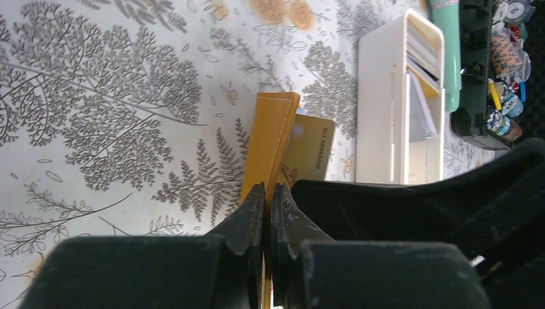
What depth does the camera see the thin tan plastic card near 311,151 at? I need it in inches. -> Approximately 6.9 in.
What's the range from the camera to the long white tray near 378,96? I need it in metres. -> 0.300 m from the camera.
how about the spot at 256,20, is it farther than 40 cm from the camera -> no
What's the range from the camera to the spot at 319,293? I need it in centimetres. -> That's 3.0 cm.
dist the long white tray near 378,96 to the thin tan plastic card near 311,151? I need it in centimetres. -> My estimate is 16.7 cm.
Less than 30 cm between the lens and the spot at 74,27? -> yes
